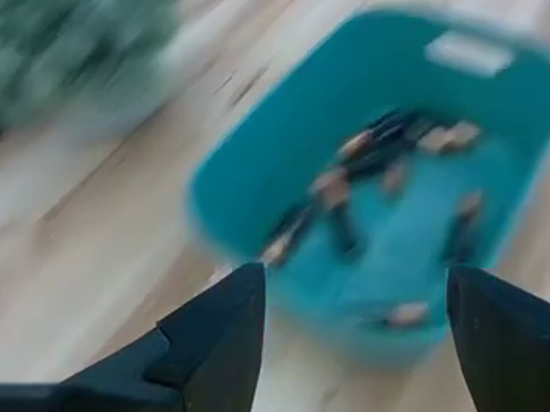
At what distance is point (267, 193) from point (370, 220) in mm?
68

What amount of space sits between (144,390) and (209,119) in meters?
0.353

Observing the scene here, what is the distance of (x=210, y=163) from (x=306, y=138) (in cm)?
8.4

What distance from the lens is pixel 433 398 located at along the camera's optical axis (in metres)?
0.254

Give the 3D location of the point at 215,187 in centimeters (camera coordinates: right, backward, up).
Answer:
(-3.1, -27.0, 1.0)

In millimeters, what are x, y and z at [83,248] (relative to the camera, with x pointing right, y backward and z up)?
(-124, -341, -28)

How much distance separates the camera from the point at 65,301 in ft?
1.047

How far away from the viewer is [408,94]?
354mm

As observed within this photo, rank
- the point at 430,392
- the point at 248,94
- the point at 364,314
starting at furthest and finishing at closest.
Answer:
the point at 248,94, the point at 364,314, the point at 430,392

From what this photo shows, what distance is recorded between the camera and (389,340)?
19.4cm

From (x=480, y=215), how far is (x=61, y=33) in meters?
0.273

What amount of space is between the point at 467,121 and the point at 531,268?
0.362 ft

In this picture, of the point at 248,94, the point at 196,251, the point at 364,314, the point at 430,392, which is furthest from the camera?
the point at 248,94

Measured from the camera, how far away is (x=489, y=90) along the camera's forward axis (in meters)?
0.317

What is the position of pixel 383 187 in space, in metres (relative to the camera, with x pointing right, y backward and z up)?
(0.071, -0.330, 0.012)

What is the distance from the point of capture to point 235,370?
8.2 cm

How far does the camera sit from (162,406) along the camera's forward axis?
54mm

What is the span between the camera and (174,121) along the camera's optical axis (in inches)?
15.84

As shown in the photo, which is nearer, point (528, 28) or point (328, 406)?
point (328, 406)

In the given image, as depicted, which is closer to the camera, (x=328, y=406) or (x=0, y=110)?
(x=328, y=406)

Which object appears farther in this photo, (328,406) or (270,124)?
(270,124)

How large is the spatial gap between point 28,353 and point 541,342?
30.1 centimetres

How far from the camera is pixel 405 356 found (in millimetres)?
226
